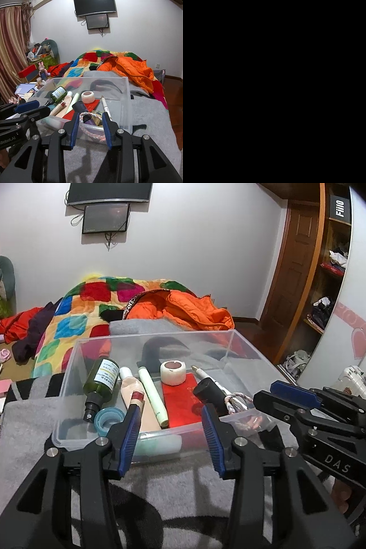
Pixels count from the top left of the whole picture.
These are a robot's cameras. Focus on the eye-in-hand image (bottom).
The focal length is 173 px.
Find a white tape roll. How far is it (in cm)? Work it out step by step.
Position in the image: (173, 373)
Opposite edges: (160, 373), (186, 373)
Size in pixels = 186 - 160 = 26 px
Physical size ~ 3.9 cm
Depth = focal length * physical size / size in pixels = 173 * 3.9 / 26 = 25.9 cm
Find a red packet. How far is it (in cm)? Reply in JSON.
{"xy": [180, 400], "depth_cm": 22.7}
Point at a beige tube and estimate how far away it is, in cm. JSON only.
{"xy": [130, 386], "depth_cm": 23.7}
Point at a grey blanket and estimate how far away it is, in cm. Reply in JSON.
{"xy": [172, 492], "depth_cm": 14.0}
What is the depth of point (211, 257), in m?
1.598
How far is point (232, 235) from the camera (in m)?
1.451
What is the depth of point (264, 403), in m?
0.134
